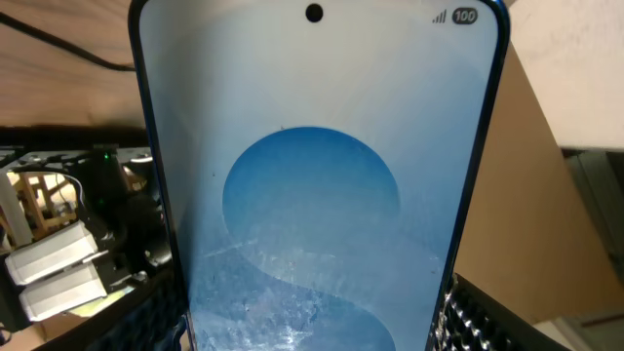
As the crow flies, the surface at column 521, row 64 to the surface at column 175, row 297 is 94.4 cm.
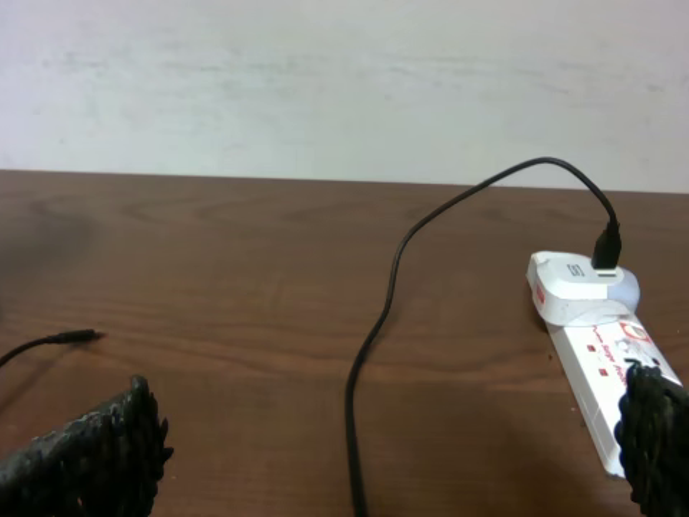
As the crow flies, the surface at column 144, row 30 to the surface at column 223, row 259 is 30.6 cm.
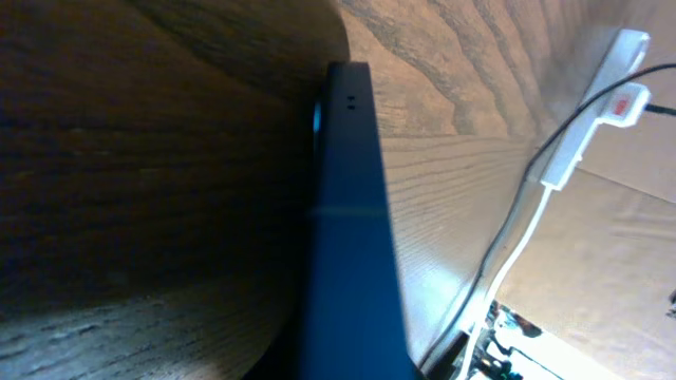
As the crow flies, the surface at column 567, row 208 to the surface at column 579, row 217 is 3.4 cm.
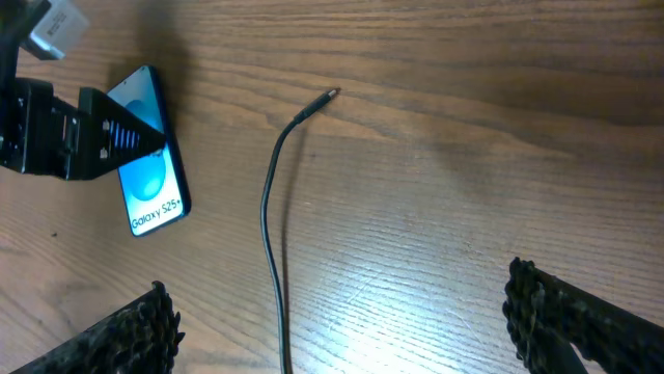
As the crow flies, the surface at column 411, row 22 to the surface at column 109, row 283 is 36.8 cm.
